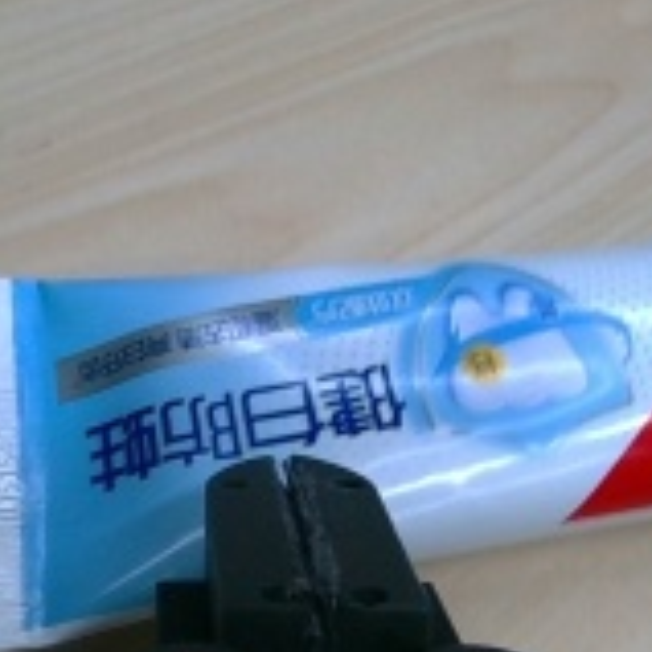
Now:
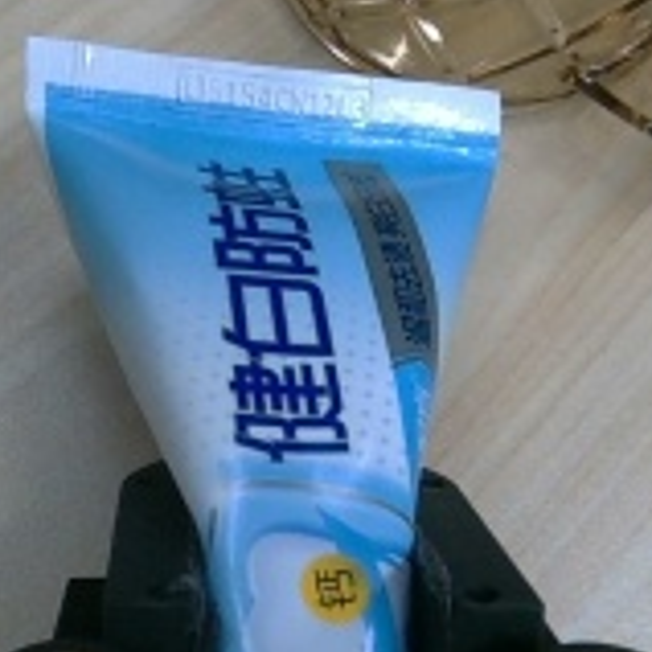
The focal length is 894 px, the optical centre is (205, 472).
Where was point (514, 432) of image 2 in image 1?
out of view
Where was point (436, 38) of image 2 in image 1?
out of view
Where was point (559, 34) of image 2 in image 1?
out of view
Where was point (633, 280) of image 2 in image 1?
out of view
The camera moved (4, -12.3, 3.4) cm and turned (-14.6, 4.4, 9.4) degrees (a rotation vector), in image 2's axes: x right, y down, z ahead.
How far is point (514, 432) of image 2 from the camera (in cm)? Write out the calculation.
In image 1: out of view, so can't triangulate
Depth: about 12.8 cm
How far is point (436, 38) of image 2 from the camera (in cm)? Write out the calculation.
In image 1: out of view, so can't triangulate
Depth: about 12.8 cm
